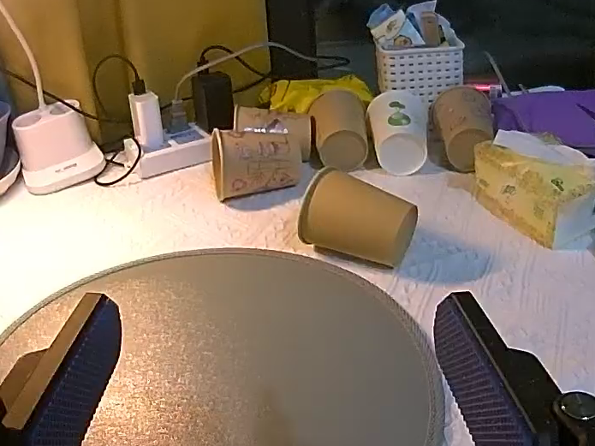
Along the camera's viewing axis, the tan paper cup seen at <353, 217> is 40.6 cm out.
The breadth of the tan paper cup seen at <353, 217> is about 5.8 cm.
Measured end to end, the tan paper cup seen at <353, 217> is approximately 9.1 cm.
The distance from the camera to the plain brown paper cup seen at <462, 110> comes out to 55.1 cm.
A straight line from the plain brown paper cup seen at <462, 110> to the tan paper cup seen at <353, 217> would be 22.7 cm long.
